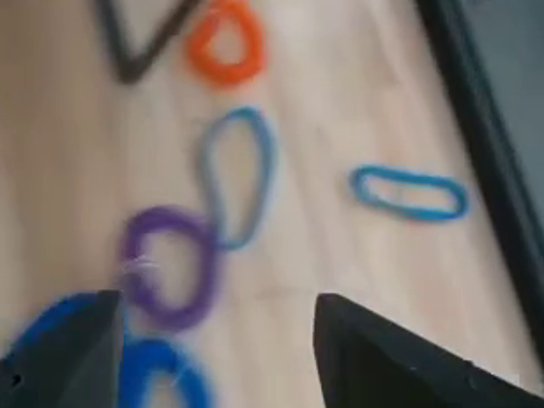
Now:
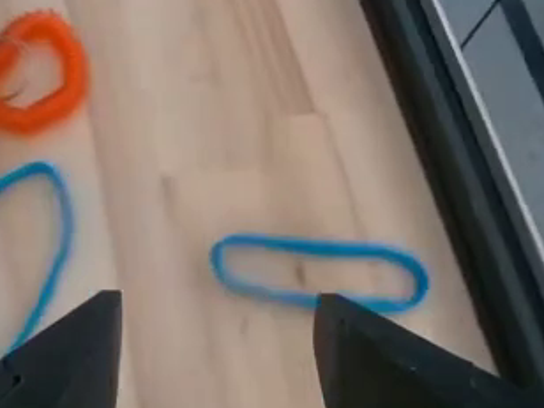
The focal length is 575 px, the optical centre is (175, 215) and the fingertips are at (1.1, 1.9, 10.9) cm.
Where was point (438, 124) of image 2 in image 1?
[474, 98]
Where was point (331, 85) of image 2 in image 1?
[403, 65]
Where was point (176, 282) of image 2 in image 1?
[332, 195]
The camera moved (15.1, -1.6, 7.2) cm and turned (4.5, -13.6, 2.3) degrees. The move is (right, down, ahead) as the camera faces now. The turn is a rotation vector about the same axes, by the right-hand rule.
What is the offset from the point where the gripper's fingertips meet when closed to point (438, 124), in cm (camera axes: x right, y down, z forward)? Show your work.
Same point in image 1: (474, 98)
Lens distortion: small
With the camera's turn undone = (474, 98) rotated by (-4.5, 13.6, -2.3) degrees = (664, 112)
Parallax in x = 664 − 438 = 226 px
Pixels from centre = 664 − 175 = 489 px
Depth = (focal length × move right − pixels from centre × move ahead) / parallax = (575 × 15.1 − 489 × 7.2) / 226 = (8682.5 − 3520.8) / 226 = 5161.7 / 226 = 22.8 cm
Right of the camera = (x − centre x) × depth / focal length = (438 − 175) × 22.8 / 575 = 10.4 cm
Down from the camera = (y − centre y) × depth / focal length = (124 − 215) × 22.8 / 575 = -3.6 cm
From the fingertips = (right, down, depth) − fingertips = (10.4, -3.6, 22.8) − (1.1, 1.9, 10.9) = (9.3, -5.5, 11.9) cm
Between the fingers? no
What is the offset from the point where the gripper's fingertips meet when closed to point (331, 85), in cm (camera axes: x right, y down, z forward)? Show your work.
Same point in image 1: (403, 65)
Lens distortion: small
With the camera's turn undone = (403, 65) rotated by (-4.5, 13.6, -2.3) degrees = (568, 83)
Parallax in x = 568 − 331 = 237 px
Pixels from centre = 568 − 175 = 393 px
Depth = (focal length × move right − pixels from centre × move ahead) / parallax = (575 × 15.1 − 393 × 7.2) / 237 = (8682.5 − 2829.6) / 237 = 5852.9 / 237 = 24.7 cm
Right of the camera = (x − centre x) × depth / focal length = (331 − 175) × 24.7 / 575 = 6.7 cm
Down from the camera = (y − centre y) × depth / focal length = (85 − 215) × 24.7 / 575 = -5.6 cm
From the fingertips = (right, down, depth) − fingertips = (6.7, -5.6, 24.7) − (1.1, 1.9, 10.9) = (5.6, -7.5, 13.8) cm
Between the fingers? no
